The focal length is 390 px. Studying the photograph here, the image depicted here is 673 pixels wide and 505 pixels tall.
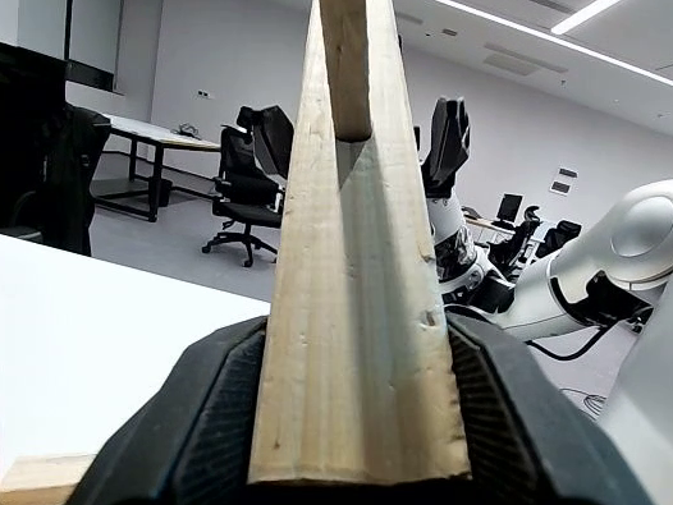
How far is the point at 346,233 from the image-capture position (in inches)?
3.97

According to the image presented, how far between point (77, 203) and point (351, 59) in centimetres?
133.5

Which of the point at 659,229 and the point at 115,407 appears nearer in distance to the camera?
the point at 659,229

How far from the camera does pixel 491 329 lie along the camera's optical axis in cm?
7.6

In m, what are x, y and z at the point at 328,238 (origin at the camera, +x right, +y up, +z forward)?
(-0.002, 0.003, 0.100)

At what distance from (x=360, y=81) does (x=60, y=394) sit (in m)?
0.43

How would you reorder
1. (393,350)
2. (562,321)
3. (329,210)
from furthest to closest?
(562,321)
(329,210)
(393,350)

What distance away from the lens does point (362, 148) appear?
0.407ft

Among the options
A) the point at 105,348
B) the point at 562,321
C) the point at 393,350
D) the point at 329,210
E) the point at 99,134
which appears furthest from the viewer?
the point at 99,134

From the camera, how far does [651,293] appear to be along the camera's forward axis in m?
0.27

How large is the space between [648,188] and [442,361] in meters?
0.29

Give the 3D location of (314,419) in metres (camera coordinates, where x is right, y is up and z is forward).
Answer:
(-0.004, -0.030, 0.067)

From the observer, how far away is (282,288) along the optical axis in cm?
8.9

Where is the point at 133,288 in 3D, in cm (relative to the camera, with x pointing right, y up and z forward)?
(-32.3, -5.8, 62.3)

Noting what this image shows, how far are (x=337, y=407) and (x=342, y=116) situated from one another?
8.8 centimetres

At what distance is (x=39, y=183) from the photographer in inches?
45.39

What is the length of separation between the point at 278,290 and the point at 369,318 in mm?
22

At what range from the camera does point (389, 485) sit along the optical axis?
6.1cm

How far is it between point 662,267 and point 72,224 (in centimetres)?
136.3

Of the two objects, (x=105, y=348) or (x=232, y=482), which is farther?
(x=105, y=348)

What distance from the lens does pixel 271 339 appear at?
0.259ft

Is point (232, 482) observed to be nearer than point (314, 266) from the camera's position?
Yes

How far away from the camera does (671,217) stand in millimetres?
250
